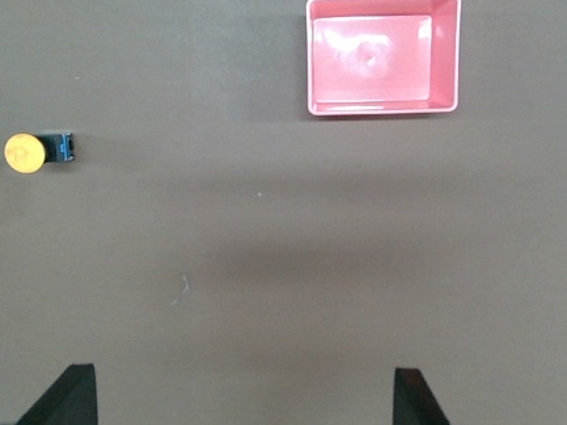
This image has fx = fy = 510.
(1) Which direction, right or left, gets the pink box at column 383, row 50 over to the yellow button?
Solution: Left.
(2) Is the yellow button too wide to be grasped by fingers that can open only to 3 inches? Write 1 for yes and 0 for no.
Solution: 0
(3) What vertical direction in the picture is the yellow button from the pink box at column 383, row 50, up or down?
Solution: Down.
